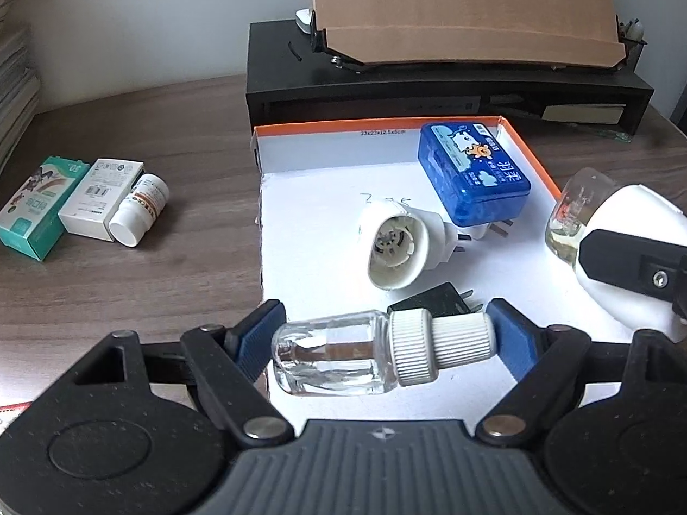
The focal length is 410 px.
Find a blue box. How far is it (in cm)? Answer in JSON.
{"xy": [472, 174], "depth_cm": 28.2}
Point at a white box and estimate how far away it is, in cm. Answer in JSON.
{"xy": [100, 199], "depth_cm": 28.4}
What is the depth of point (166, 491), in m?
0.041
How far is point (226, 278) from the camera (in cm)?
27.8
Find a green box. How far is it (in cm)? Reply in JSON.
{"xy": [38, 207], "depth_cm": 26.1}
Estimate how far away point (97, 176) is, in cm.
30.2
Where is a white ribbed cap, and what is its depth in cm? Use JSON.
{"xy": [413, 347], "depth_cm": 11.5}
